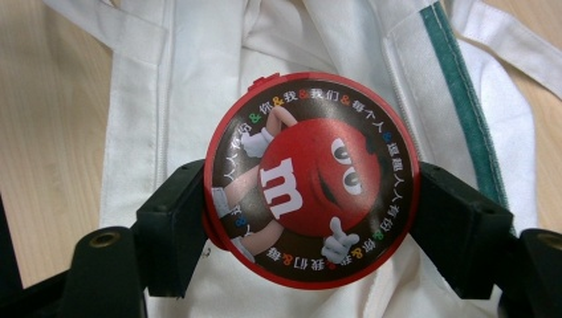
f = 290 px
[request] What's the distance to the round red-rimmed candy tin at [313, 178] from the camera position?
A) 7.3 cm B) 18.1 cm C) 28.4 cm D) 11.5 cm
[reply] A) 7.3 cm
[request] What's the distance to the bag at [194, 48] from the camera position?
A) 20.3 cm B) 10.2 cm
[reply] A) 20.3 cm
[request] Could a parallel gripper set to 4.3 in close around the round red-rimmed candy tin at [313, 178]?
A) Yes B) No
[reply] A) Yes
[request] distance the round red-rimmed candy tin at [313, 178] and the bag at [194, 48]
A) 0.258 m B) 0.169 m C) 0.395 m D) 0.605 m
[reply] B) 0.169 m
